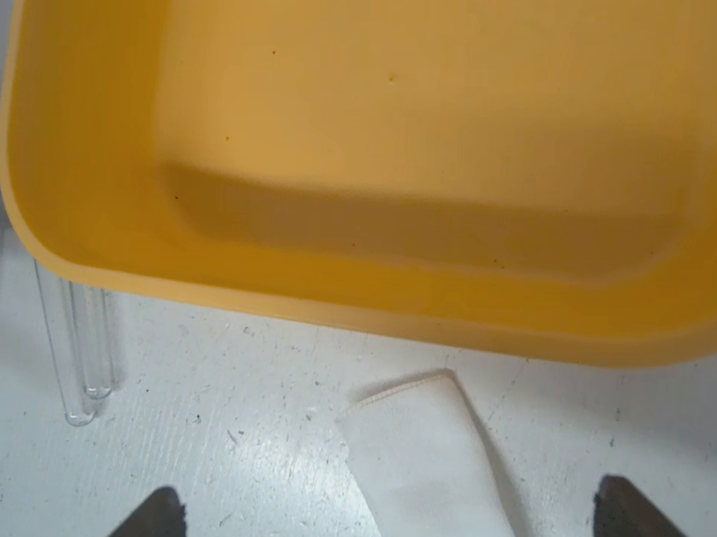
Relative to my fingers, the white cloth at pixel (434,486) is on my right.
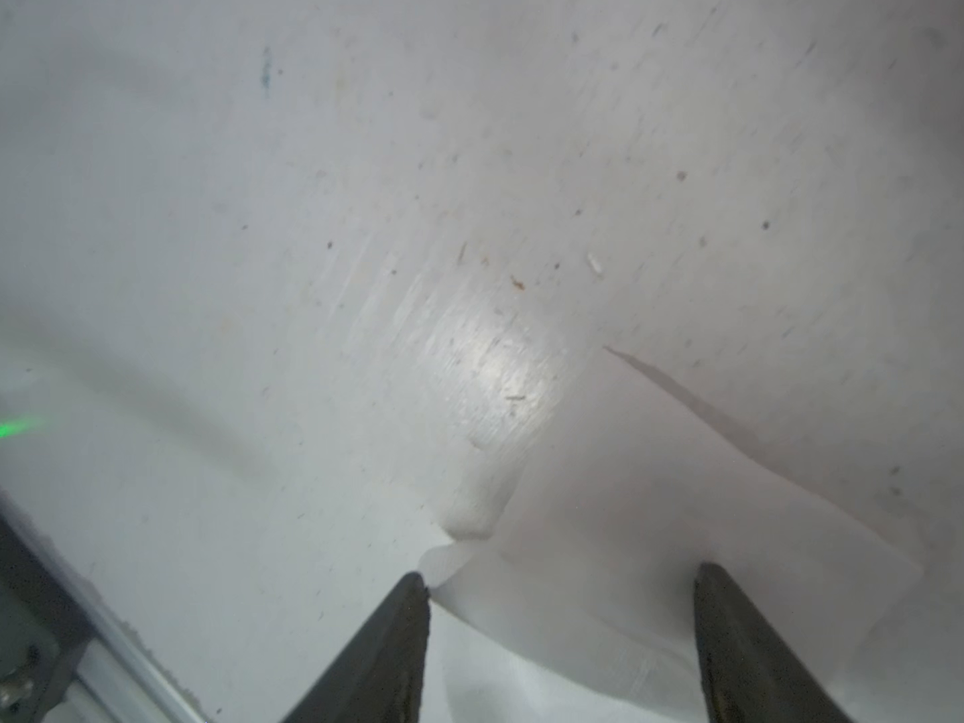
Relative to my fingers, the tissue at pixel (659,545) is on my right.
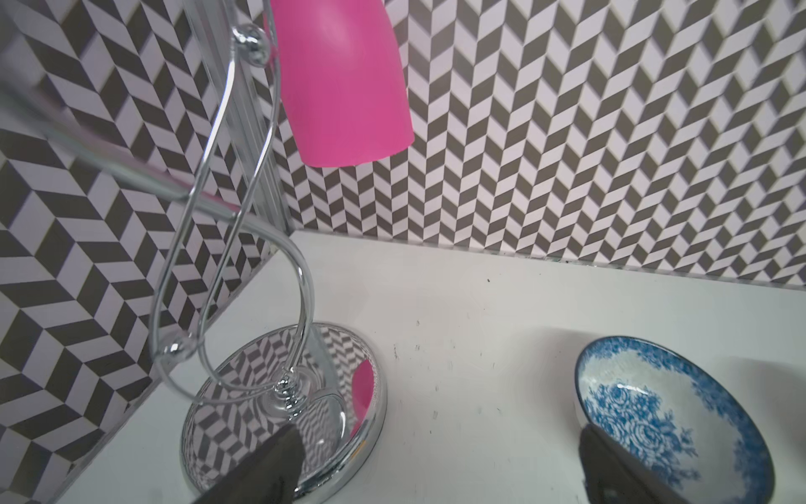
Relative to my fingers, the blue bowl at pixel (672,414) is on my right.
